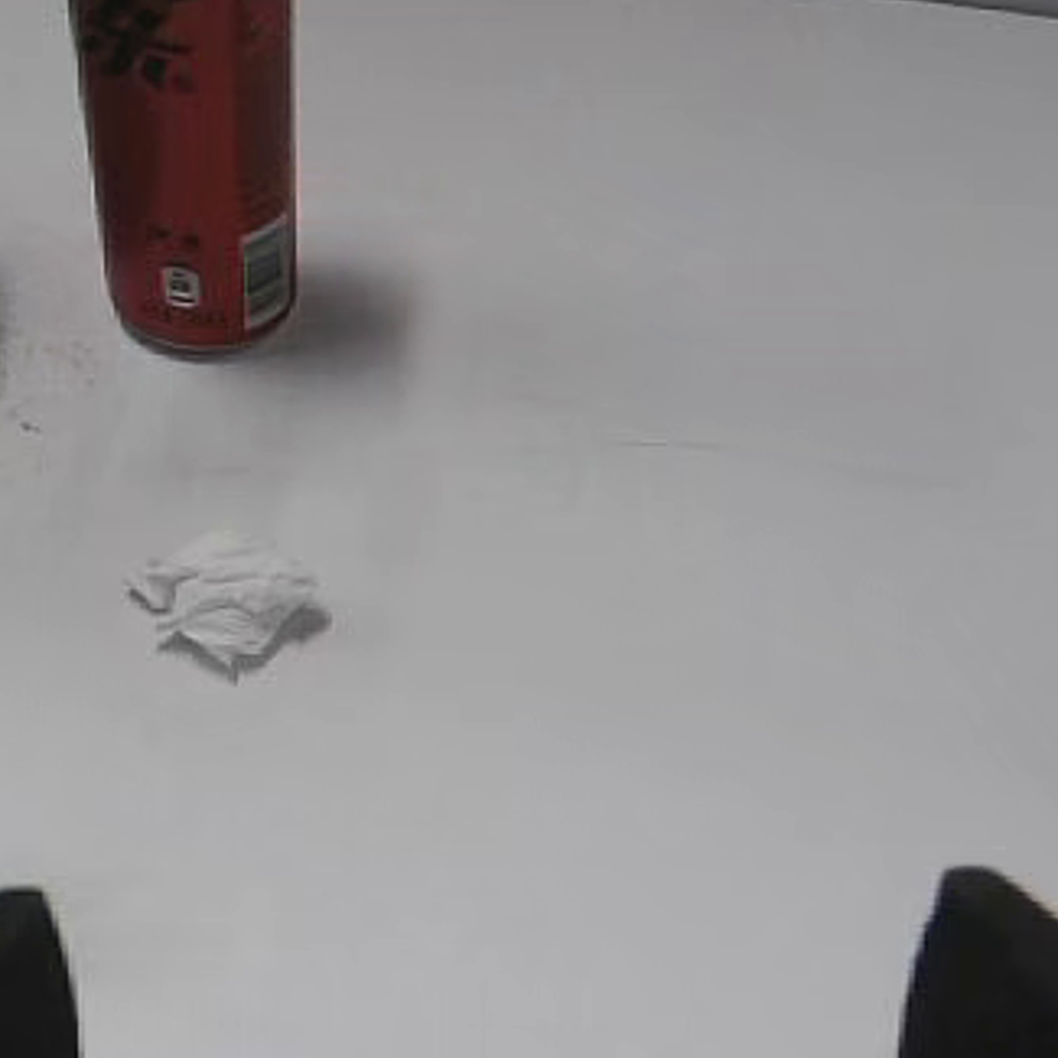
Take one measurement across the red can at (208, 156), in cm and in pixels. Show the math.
True span ≈ 5.3 cm
Opposite edges: (91, 158), (293, 156)
Span in pixels = √((293 − 91)² + (158 − 156)²) = 202 px
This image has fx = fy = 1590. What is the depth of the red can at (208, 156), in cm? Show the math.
Depth = focal length × true span / span in pixels = 1590 × 5.3 / 202 = 41.7 cm
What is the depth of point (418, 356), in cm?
47.0
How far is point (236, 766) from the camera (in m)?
0.368
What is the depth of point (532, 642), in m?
0.401
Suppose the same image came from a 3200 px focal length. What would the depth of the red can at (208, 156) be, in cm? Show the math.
Depth = focal length × true span / span in pixels = 3200 × 5.3 / 202 = 84.0 cm
